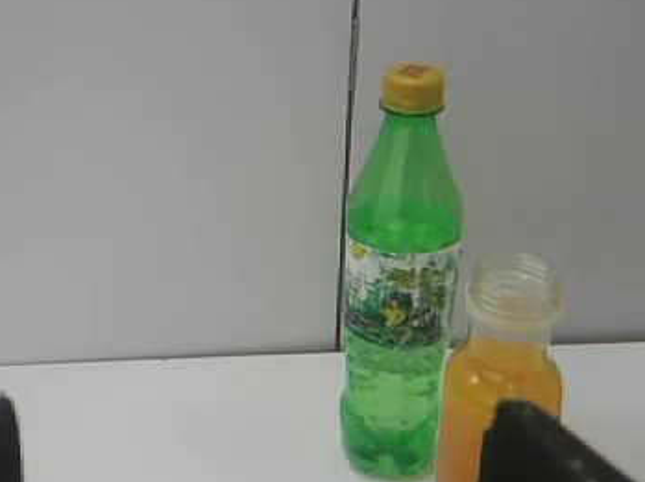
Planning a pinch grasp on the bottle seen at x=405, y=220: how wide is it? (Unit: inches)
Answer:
~2.2 inches
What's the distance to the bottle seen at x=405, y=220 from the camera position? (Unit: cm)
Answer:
~45.0 centimeters
